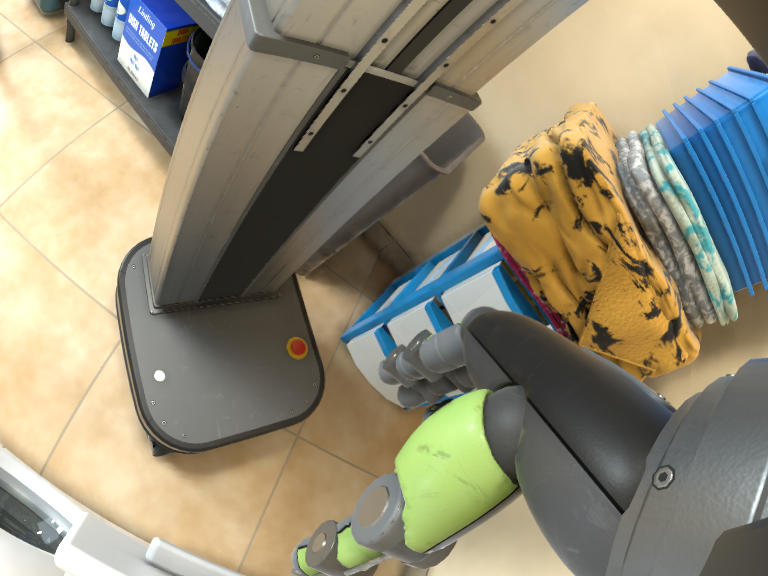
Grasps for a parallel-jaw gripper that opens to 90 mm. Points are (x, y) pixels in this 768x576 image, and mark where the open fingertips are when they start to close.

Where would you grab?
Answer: [[291, 335], [305, 359]]

